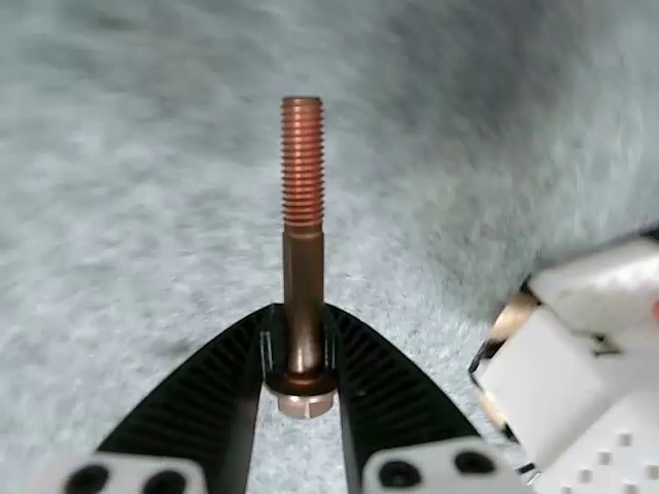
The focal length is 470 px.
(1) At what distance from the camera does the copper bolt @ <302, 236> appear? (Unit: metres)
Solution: 0.111 metres
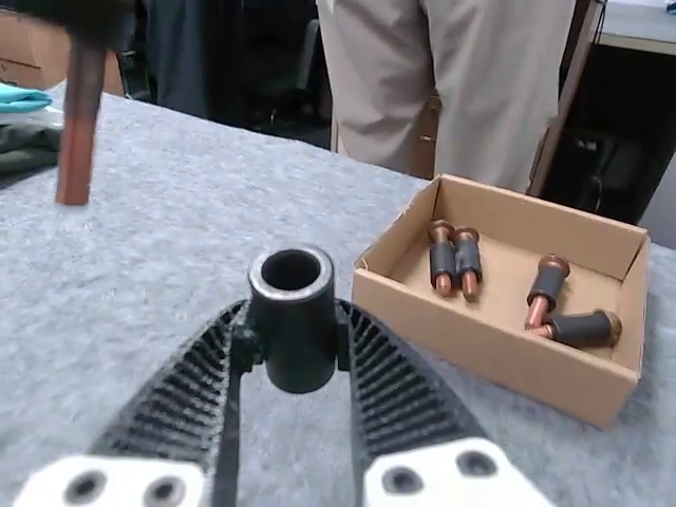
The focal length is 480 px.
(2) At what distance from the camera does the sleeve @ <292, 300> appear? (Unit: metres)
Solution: 0.104 metres
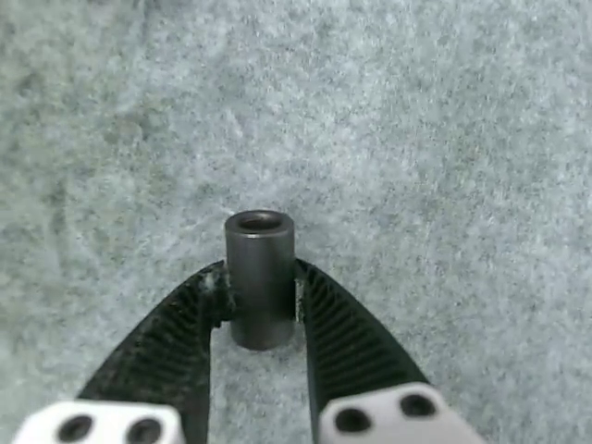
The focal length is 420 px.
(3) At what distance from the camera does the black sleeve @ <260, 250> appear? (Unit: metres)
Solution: 0.107 metres
